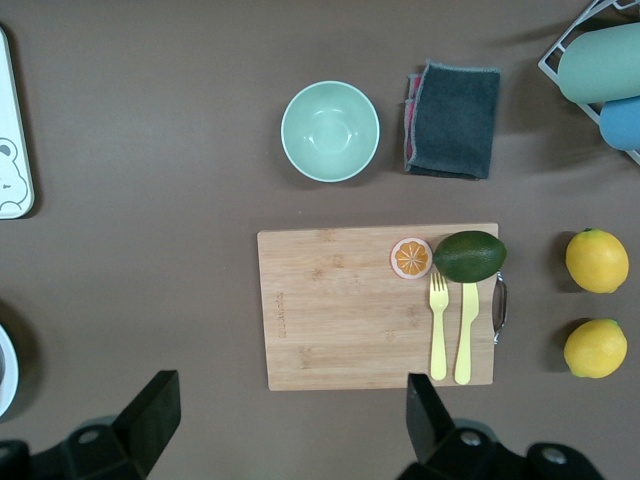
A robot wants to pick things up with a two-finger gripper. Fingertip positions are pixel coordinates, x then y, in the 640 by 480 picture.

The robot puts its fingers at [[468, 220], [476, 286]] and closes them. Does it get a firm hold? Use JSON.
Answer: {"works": true}

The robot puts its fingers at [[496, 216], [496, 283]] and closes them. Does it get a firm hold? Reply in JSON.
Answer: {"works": false, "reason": "slips"}

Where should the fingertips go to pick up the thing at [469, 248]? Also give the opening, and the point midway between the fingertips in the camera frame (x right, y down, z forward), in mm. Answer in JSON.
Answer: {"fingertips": [[464, 222], [468, 286]], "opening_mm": 84, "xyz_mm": [185, 17, 496]}

